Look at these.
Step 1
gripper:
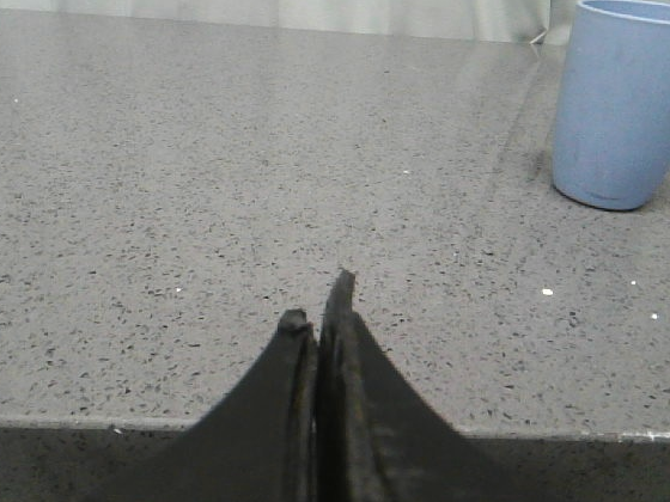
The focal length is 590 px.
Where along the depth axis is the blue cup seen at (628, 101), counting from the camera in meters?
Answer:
0.301
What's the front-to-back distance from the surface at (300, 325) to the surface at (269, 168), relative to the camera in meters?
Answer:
0.249
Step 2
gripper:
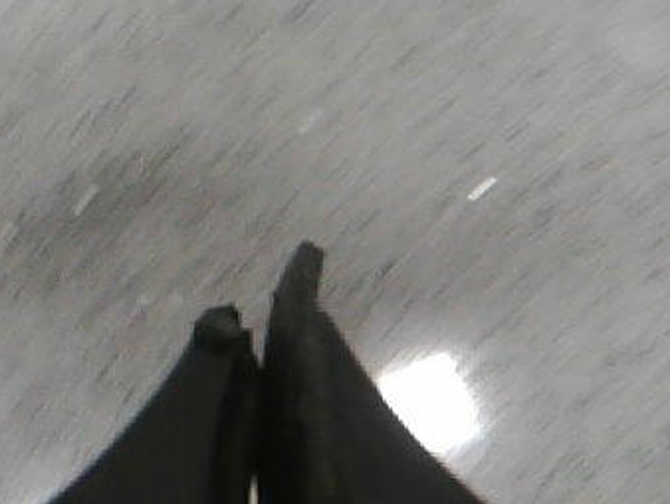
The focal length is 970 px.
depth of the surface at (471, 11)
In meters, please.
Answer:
0.295
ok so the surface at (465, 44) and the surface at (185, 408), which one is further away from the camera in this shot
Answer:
surface at (465, 44)
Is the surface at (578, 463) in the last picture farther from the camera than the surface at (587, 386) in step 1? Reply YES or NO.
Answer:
YES
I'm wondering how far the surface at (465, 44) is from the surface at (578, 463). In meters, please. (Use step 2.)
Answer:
0.126
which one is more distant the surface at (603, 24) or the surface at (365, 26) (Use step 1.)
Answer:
surface at (365, 26)
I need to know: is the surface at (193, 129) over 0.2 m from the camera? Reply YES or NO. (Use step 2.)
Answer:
YES
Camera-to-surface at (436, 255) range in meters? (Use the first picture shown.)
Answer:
0.286
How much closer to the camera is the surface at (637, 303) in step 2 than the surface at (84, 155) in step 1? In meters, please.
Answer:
0.061
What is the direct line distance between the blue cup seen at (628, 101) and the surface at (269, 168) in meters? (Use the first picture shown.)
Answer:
0.201
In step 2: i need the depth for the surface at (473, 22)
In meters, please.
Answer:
0.295
